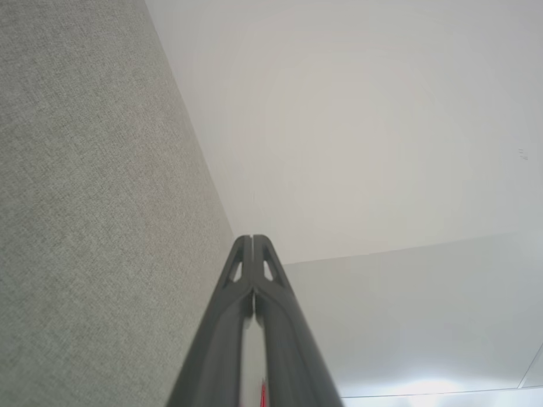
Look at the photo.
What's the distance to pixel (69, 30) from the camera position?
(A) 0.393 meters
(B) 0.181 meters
B
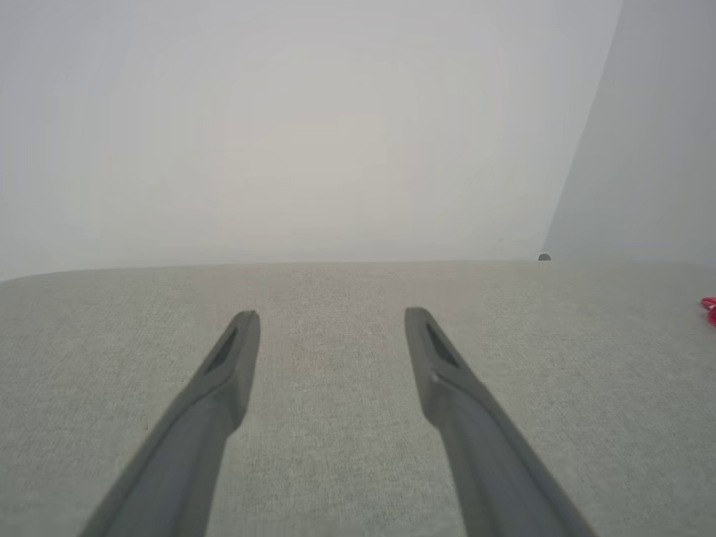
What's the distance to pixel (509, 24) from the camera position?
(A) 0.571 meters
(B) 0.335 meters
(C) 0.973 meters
A
